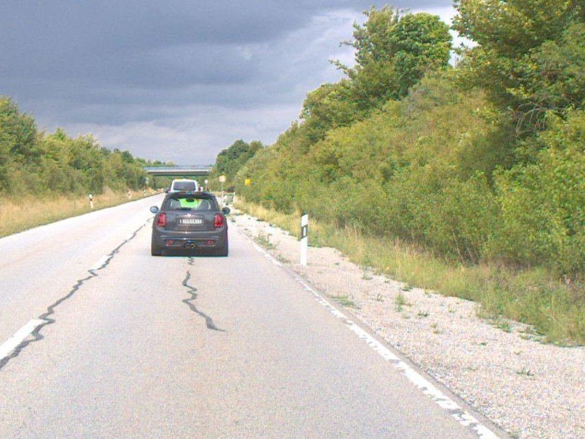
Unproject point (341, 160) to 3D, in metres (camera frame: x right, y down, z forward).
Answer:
(2.16, -2.50, 49.00)

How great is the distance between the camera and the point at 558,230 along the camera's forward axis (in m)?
17.7

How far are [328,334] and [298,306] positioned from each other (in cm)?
297

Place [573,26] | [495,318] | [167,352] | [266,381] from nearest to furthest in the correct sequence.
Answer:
[266,381], [167,352], [495,318], [573,26]

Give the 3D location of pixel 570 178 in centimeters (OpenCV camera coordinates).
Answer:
(458, -65, 1866)

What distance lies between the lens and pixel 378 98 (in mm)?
58845

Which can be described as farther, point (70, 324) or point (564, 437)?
point (70, 324)

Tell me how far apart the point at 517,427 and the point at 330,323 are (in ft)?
18.3

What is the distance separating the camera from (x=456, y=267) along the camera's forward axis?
74.8ft

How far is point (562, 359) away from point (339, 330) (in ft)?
7.65

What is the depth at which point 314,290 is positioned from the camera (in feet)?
55.3

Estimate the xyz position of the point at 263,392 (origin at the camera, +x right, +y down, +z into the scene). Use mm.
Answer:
(-220, 1242, 8353)

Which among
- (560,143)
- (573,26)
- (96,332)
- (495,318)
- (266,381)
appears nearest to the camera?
(266,381)

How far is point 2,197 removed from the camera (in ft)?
197

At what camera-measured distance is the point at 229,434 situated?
7.00 metres

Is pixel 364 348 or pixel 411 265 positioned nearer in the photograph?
pixel 364 348

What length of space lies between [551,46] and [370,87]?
36.4 m

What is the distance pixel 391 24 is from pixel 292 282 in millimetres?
42448

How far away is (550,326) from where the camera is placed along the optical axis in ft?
47.5

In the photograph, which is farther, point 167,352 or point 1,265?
point 1,265

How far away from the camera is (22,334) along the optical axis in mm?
11451

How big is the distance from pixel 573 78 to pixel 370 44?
1421 inches

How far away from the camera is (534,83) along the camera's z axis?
2413cm
